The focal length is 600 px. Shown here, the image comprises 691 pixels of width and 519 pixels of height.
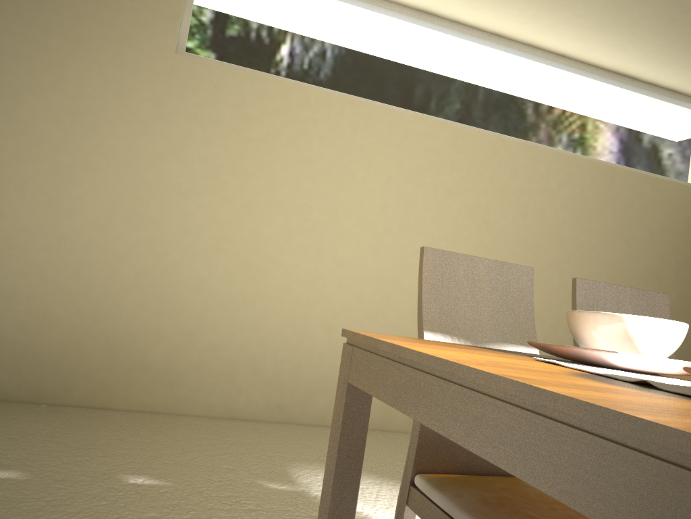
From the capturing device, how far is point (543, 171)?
178 inches

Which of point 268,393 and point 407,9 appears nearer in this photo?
point 268,393

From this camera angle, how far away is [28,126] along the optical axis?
11.3ft

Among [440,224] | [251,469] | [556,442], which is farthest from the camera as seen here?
[440,224]

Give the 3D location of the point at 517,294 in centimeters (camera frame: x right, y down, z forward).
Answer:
(47, 9, 163)

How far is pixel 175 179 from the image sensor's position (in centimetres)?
370

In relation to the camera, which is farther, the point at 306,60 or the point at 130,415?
the point at 306,60

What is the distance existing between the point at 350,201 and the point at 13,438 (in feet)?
7.75

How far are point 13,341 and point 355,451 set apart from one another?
2.91 meters

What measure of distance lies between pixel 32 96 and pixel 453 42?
2.87 m

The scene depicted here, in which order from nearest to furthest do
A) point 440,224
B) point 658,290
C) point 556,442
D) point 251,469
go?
point 556,442 → point 251,469 → point 440,224 → point 658,290

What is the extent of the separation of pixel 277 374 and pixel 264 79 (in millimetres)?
1908

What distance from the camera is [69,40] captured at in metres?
3.52

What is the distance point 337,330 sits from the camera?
13.1 ft

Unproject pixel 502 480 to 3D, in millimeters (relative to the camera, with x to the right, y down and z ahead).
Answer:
(371, 523, 1416)

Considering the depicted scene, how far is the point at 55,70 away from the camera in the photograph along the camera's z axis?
350 cm

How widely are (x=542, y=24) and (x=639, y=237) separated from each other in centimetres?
185

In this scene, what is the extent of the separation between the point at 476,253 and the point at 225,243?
5.88ft

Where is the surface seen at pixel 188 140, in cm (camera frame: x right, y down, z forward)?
(-98, -74, 372)

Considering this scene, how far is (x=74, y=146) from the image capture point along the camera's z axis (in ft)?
11.6

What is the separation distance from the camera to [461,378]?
0.80 metres

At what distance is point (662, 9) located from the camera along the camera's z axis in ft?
12.7

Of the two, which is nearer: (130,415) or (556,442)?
(556,442)
